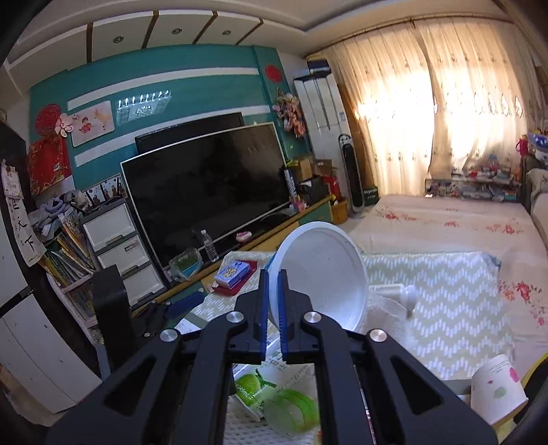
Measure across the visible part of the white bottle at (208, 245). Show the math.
Actual size ~ 23.5 cm
Endpoints: (202, 230), (215, 261)
Size in pixels = sqrt((215 - 202)**2 + (261 - 230)**2) = 34 px
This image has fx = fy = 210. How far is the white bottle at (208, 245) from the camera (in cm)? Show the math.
Depth = focal length * actual size / size in pixels = 210 * 23.5 / 34 = 145.1 cm
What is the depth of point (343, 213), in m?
2.245
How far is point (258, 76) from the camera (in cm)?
202.3
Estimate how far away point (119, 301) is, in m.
0.113
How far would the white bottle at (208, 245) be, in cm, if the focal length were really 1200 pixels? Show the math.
Depth = focal length * actual size / size in pixels = 1200 * 23.5 / 34 = 829.4 cm
